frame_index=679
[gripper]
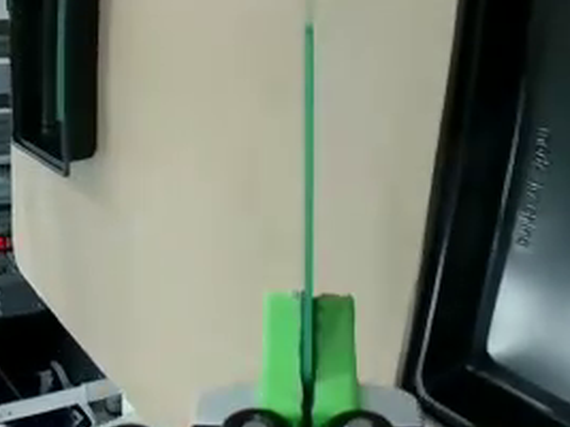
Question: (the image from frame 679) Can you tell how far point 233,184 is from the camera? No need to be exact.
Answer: 17 inches

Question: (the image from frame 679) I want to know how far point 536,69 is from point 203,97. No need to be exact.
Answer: 9 inches

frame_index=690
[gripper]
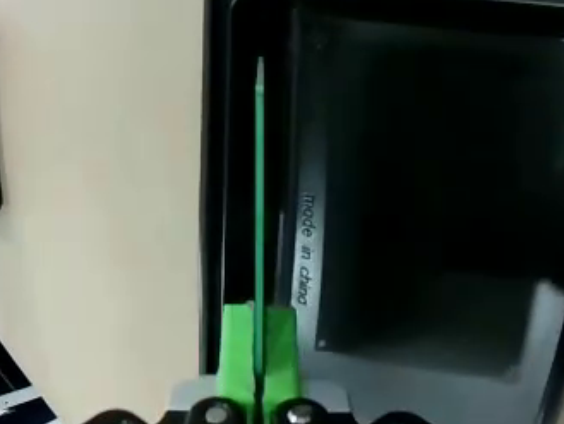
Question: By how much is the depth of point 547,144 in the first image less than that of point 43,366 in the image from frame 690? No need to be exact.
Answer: 11 inches

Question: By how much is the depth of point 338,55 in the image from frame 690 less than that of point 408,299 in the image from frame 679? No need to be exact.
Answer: 5 inches

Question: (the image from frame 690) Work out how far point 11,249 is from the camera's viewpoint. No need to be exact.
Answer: 21 inches

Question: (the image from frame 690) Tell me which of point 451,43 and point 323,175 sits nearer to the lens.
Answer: Point 451,43

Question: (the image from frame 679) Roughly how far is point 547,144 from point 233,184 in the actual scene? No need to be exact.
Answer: 8 inches

